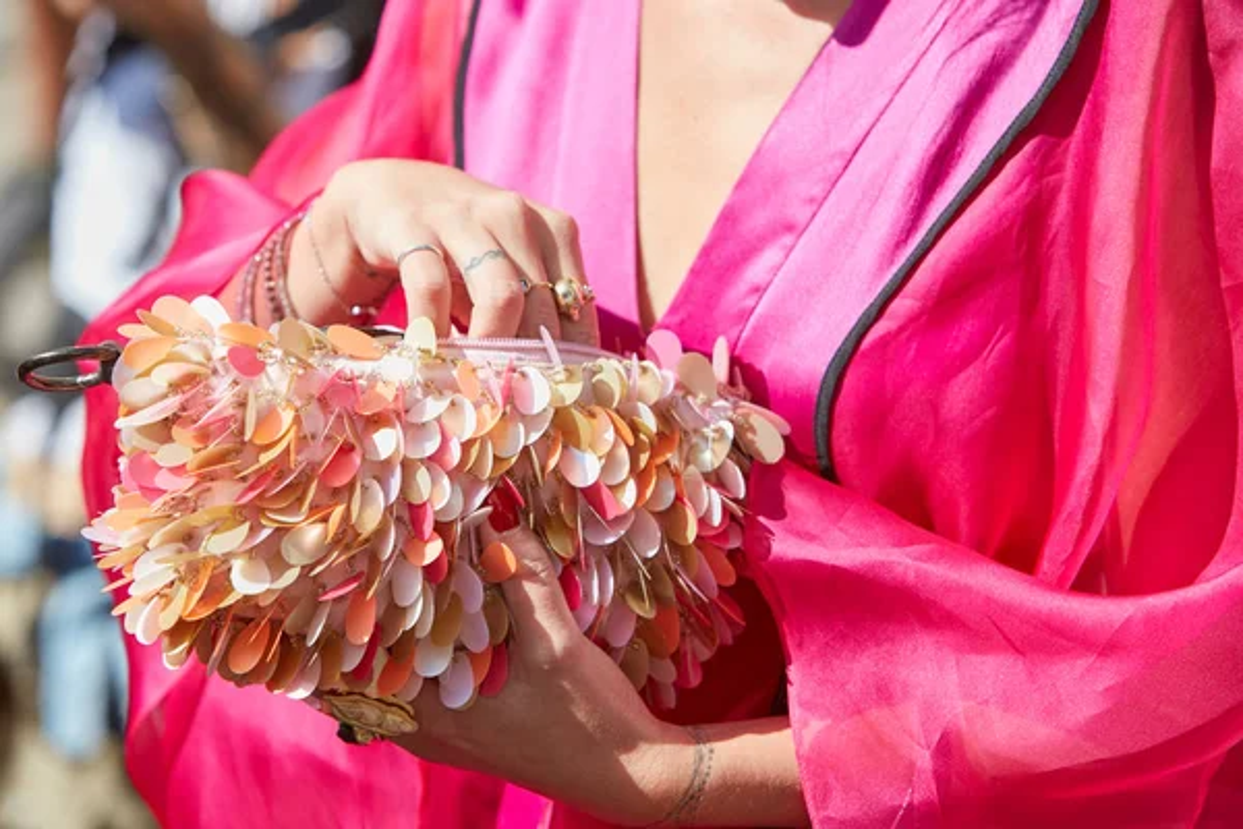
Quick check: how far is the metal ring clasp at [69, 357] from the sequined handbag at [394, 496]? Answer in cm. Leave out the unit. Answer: 12.9
